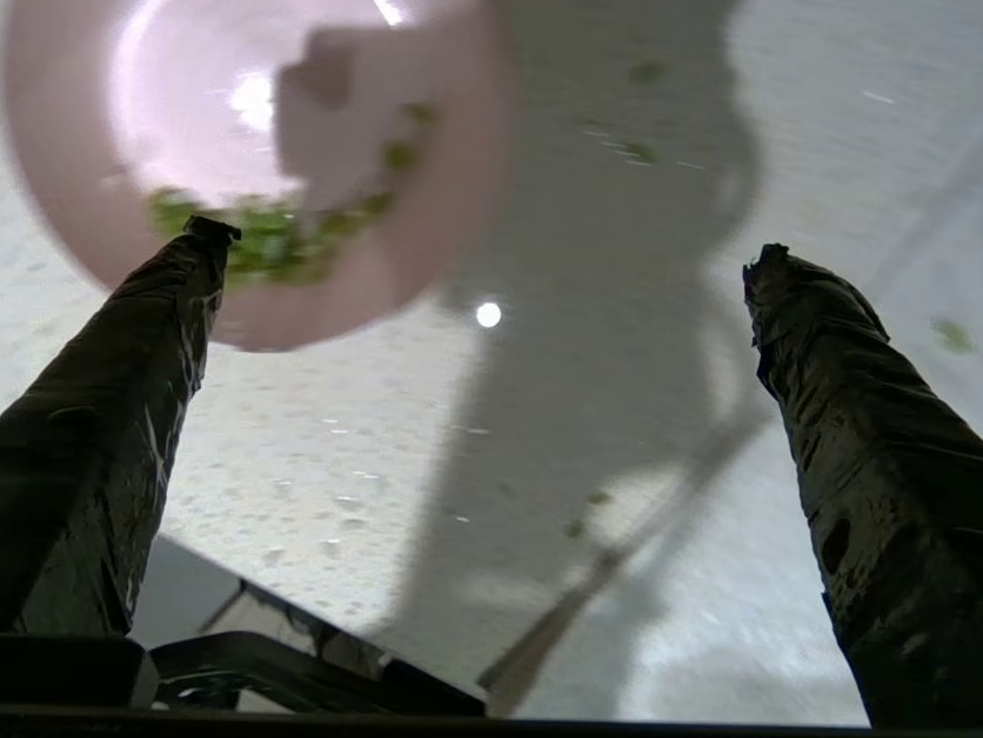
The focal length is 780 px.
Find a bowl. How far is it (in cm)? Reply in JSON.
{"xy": [248, 39], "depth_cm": 21.0}
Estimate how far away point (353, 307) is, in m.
0.244
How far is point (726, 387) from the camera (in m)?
0.278
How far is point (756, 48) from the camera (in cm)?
22.7
